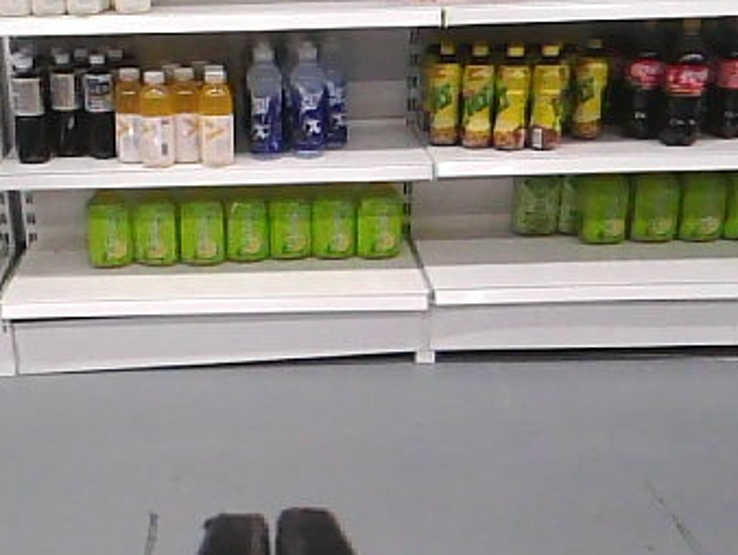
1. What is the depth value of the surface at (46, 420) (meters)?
2.001
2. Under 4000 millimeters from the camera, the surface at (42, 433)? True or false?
true
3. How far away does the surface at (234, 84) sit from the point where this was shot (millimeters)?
2264
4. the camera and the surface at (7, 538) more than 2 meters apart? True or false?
false
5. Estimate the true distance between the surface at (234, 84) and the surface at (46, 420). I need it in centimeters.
79.8
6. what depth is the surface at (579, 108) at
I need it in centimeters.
232.8
